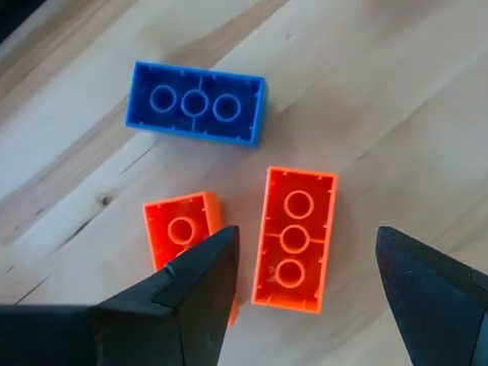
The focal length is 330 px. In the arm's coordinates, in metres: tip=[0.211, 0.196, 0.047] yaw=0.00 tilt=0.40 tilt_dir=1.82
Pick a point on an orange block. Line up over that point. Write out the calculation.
Orange block: at (300, 189)
Going straight down, the gripper lands at: (316, 232)
Offset right in the picture ≈ -0.007 m
Offset up in the picture ≈ 0.019 m
Picture right, in the arm's axes = (cos(yaw), sin(yaw)) = (cos(0.00), sin(0.00)) = (1.000, 0.000)
Picture up, in the arm's axes = (-sin(yaw), cos(yaw)) = (0.000, 1.000)
Move = offset right × picture right + offset up × picture up = -0.007 × (1.000, 0.000) + 0.019 × (0.000, 1.000) = (-0.007, 0.019) m
Target = tip + move = (0.211, 0.196) + (-0.007, 0.019) = (0.204, 0.215) m
Length of the move = √((-0.007)² + 0.019²) = 0.02025 m
Lined up already (within 0.02 m)? 0.02025 ≥ 0.02, so no
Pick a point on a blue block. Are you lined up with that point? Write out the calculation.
Blue block: at (190, 102)
Going straight down, the gripper lands at: (316, 232)
Offset right in the picture ≈ -0.060 m
Offset up in the picture ≈ 0.061 m
Picture right, in the arm's axes = (cos(yaw), sin(yaw)) = (cos(0.00), sin(0.00)) = (1.000, 0.000)
Picture up, in the arm's axes = (-sin(yaw), cos(yaw)) = (0.000, 1.000)
Move = offset right × picture right + offset up × picture up = -0.060 × (1.000, 0.000) + 0.061 × (0.000, 1.000) = (-0.060, 0.061) m
Target = tip + move = (0.211, 0.196) + (-0.060, 0.061) = (0.151, 0.257) m
Length of the move = √((-0.060)² + 0.061²) = 0.086 m
Lined up (within 0.02 m)? 0.086 ≥ 0.02, so no
